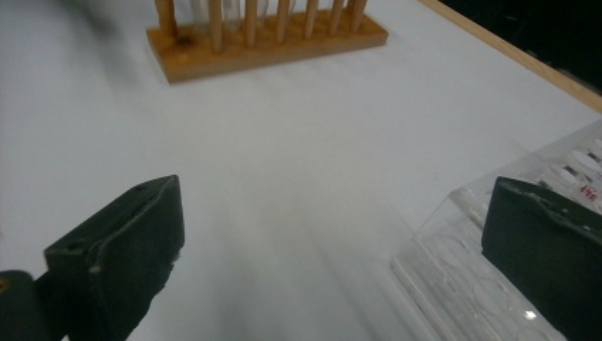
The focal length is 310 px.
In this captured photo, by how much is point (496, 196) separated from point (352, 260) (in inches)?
4.14

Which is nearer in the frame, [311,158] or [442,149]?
[311,158]

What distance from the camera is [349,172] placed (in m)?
0.218

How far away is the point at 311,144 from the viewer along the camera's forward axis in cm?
23.0

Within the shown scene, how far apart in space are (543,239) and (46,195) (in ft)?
0.734

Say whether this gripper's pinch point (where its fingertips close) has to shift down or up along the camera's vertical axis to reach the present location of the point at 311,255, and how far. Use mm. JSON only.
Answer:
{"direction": "down", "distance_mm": 41}

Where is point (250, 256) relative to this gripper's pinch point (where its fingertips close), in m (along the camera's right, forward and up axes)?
(-0.036, 0.055, -0.040)

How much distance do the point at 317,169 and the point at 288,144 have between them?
0.030 m

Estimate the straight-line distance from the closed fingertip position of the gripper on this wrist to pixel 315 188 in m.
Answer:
0.092

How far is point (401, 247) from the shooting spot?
0.184m

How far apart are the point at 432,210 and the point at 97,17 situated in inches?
13.88

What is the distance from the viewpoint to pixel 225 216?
0.594 feet

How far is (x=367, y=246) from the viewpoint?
0.596ft

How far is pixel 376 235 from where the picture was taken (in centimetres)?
18.7

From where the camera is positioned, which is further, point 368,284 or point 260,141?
point 260,141

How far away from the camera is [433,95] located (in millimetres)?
299

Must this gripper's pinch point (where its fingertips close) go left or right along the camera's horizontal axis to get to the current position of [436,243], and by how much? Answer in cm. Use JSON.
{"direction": "right", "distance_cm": 5.6}

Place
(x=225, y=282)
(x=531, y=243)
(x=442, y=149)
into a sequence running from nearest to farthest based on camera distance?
1. (x=531, y=243)
2. (x=225, y=282)
3. (x=442, y=149)

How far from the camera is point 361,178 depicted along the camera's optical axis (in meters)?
0.216

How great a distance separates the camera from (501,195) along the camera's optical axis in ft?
0.263

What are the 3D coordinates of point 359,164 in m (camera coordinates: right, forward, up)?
(0.043, 0.224, 0.004)

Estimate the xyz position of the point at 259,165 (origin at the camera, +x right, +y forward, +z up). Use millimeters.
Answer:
(-28, 210, 3)

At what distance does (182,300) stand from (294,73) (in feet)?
0.702

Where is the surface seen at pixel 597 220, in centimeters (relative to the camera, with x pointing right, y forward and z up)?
(6.2, 6.4, -1.1)

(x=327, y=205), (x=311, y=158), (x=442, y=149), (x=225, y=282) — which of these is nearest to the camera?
(x=225, y=282)

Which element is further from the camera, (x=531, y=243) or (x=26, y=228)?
(x=26, y=228)
